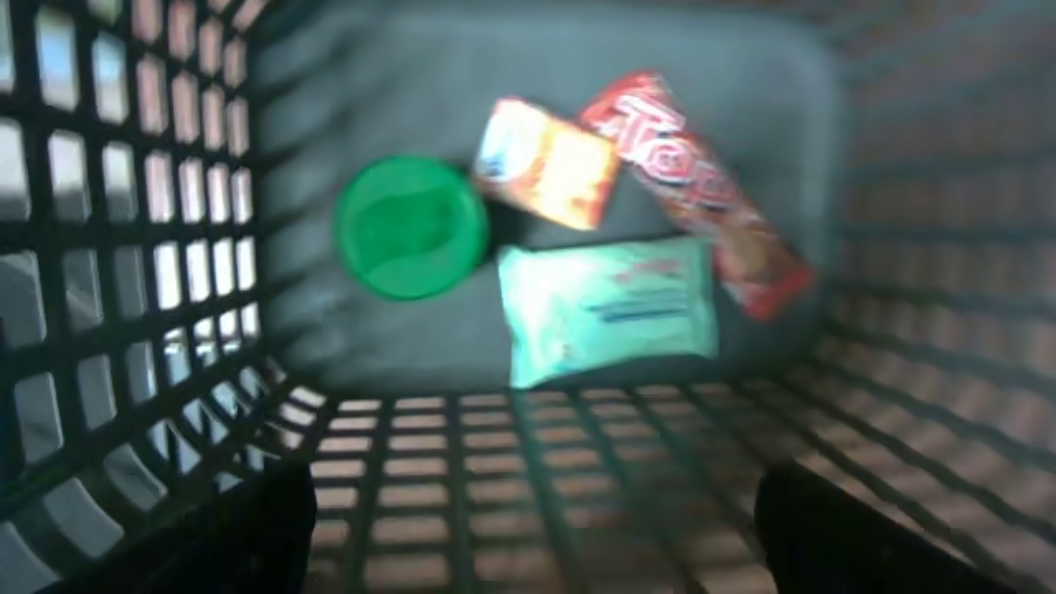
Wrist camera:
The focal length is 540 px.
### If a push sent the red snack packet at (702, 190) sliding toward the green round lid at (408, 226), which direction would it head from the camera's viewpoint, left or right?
left

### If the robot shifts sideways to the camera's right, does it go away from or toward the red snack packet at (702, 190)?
toward

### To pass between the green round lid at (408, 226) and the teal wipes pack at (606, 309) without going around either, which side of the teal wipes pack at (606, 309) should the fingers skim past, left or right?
left

